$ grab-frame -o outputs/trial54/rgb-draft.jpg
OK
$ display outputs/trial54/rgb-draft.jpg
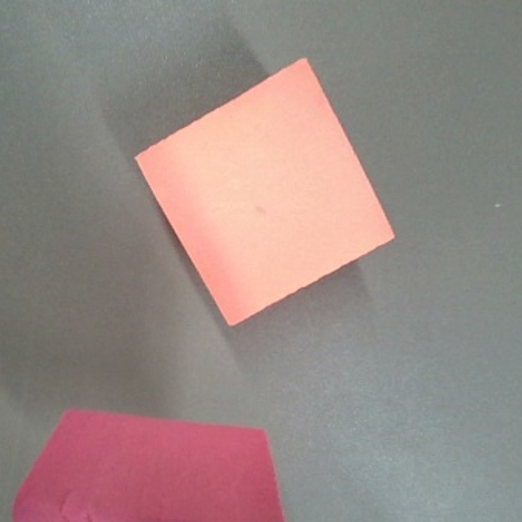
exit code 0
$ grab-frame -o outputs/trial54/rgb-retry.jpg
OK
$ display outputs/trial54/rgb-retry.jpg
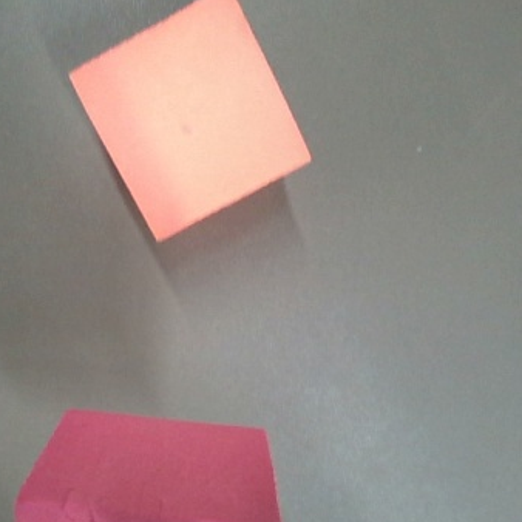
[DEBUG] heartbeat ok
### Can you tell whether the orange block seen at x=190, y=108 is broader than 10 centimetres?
No.

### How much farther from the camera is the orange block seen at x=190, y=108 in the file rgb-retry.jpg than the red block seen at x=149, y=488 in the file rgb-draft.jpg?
5.7 centimetres.

